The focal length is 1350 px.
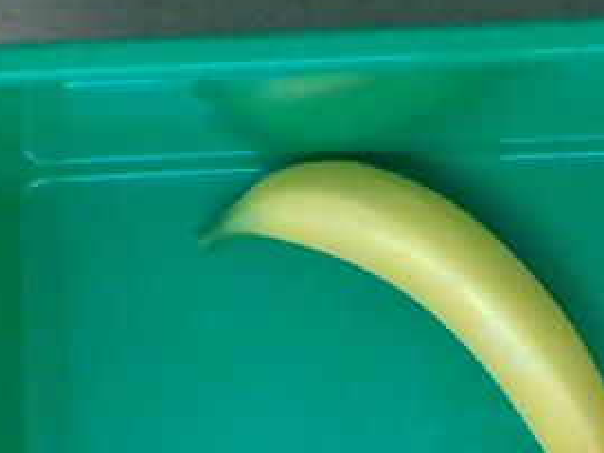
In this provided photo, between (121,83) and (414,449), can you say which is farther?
(414,449)

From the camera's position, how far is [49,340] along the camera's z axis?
0.534m

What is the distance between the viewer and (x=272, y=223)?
0.499m

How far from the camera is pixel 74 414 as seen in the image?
53.3 centimetres

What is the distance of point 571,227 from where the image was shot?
0.512 m

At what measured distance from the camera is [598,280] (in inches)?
20.11

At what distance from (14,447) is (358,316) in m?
0.138

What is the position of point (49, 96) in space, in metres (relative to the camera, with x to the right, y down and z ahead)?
(-0.077, -0.040, 0.424)

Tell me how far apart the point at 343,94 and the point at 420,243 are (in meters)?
0.079

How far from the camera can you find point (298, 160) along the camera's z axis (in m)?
0.526

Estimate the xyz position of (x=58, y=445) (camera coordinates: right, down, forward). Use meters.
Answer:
(-0.092, 0.084, 0.533)

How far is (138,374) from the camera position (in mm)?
530

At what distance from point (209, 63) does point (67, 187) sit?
5.97 inches

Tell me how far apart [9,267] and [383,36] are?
7.93 inches

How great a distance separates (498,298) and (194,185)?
0.130 metres

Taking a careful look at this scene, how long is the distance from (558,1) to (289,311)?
0.159m

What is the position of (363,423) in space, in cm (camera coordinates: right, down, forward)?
(2.3, 7.5, 52.0)

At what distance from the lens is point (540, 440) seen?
1.612 feet

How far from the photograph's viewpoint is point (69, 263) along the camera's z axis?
1.753 ft
